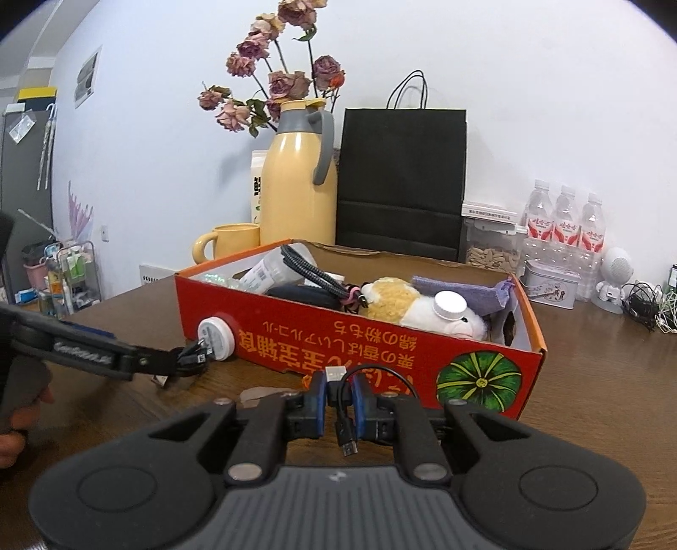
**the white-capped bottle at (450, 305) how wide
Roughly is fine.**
0.03 m

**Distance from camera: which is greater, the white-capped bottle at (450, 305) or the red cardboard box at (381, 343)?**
The white-capped bottle

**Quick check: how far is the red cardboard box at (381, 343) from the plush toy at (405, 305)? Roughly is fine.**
0.07 m

